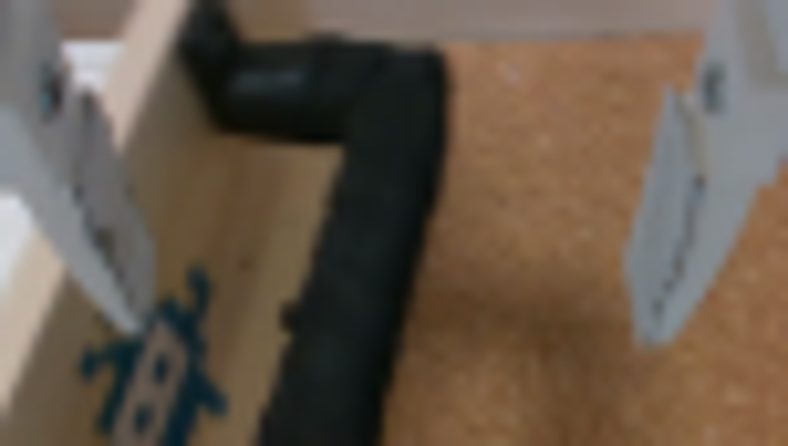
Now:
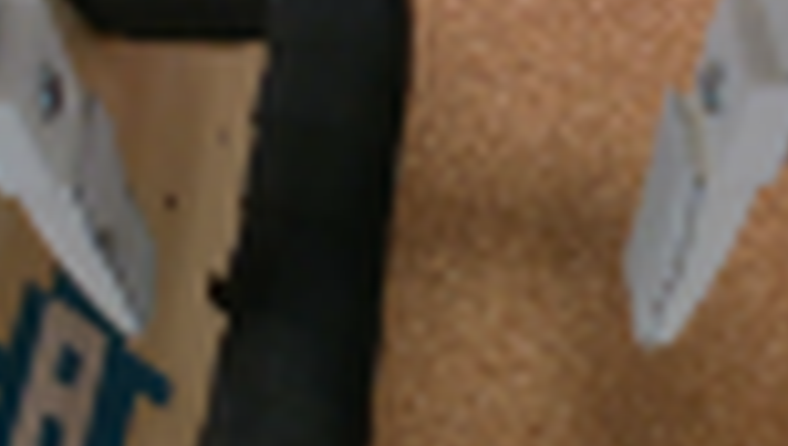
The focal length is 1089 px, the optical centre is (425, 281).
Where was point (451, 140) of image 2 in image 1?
[466, 247]
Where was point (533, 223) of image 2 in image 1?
[525, 319]
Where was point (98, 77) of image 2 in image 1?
[207, 166]
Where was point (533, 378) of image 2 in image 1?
[511, 441]
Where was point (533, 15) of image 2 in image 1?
[544, 156]
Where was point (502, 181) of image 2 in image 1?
[504, 284]
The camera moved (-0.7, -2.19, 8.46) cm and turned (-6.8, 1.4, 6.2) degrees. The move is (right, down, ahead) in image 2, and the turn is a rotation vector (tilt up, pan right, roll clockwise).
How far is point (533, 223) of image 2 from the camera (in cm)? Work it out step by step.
In image 1: (525, 319)
Lens distortion: small
Corrected for the turn = (525, 319) rotated by (6.8, -1.4, -6.2) degrees = (495, 180)
Parallax in y = 180 - 223 = -43 px
Pixels from centre = 180 - 281 = -101 px
Depth = (focal length × move down - pixels from centre × move ahead) / parallax = (1089 × (-2.19) - (-101) × 8.46) / (-43) = (-2384.91 - (-854.46)) / (-43) = -1530.45 / (-43) = 35.6 cm
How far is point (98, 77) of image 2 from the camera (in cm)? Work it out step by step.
In image 1: (207, 166)
Lens distortion: small
Corrected for the turn = (207, 166) rotated by (6.8, -1.4, -6.2) degrees = (156, 59)
Parallax in x = 156 - 98 = 58 px
Pixels from centre = 156 - 425 = -269 px
Depth = (focal length × move right - pixels from centre × move ahead) / parallax = (1089 × (-0.7) - (-269) × 8.46) / 58 = (-762.3 - (-2275.74)) / 58 = 1513.44 / 58 = 26.1 cm
